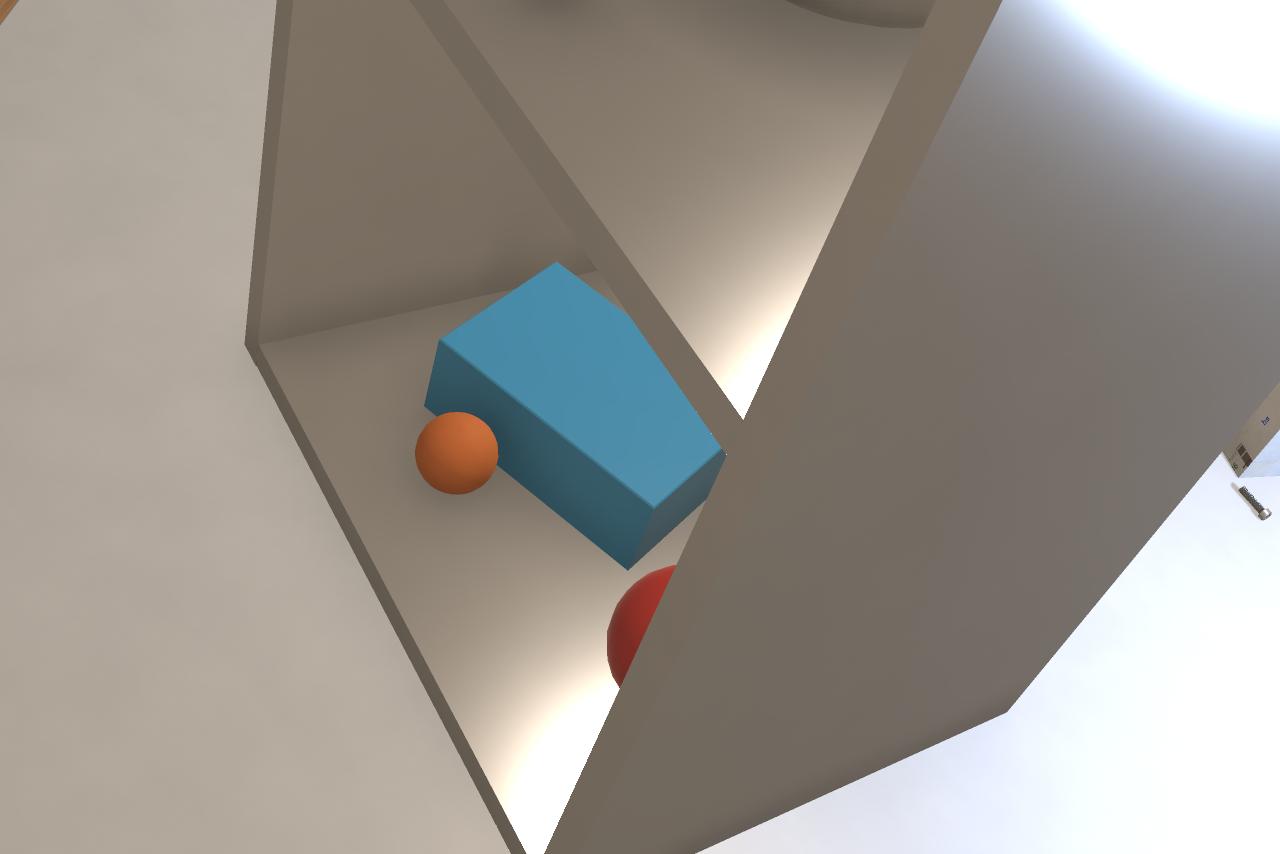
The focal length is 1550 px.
- true distance the box located at <580, 412> to the ball located at <456, 453>: 67 mm
- the ball located at <456, 453> depth: 783 mm
- camera range to the bolt located at <1255, 504>: 985 mm
- deeper object, the spot at pixel <403, 308> vs the spot at pixel <318, 640>: the spot at pixel <403, 308>
